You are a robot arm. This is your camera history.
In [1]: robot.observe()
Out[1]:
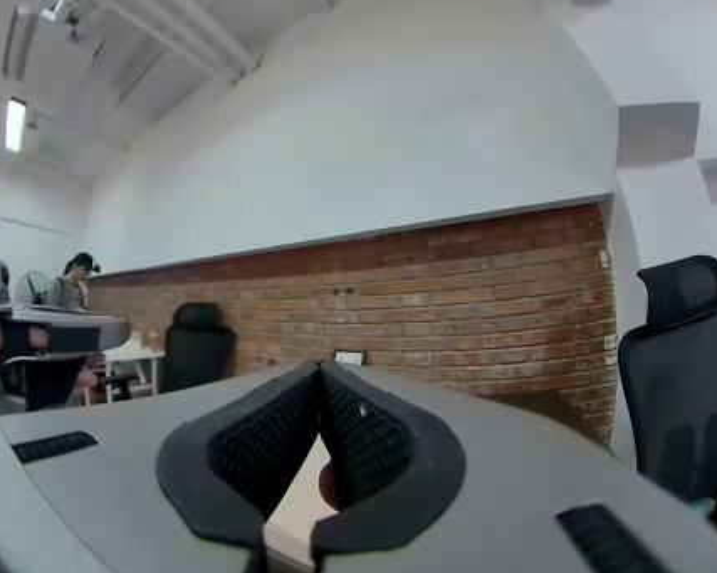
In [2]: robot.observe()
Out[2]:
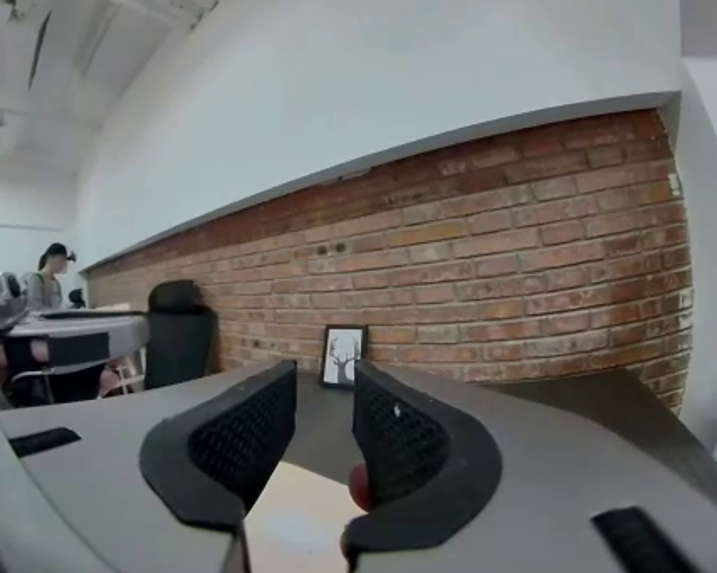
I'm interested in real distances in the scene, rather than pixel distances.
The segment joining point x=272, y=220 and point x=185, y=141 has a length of 68.5 centimetres.
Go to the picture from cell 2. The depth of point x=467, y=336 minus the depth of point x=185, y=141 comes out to -23.8 centimetres.
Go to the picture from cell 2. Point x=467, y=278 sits 68.3 centimetres from the camera.
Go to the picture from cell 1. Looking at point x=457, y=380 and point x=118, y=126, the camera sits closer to point x=457, y=380.
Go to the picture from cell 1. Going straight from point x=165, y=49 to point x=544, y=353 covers 306.6 centimetres.
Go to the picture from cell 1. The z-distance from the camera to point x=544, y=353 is 84.3 centimetres.
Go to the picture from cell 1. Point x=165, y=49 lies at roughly 111.4 centimetres from the camera.
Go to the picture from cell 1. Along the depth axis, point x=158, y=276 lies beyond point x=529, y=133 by 103.2 centimetres.
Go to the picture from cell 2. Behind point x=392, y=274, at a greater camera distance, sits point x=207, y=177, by 11.6 centimetres.
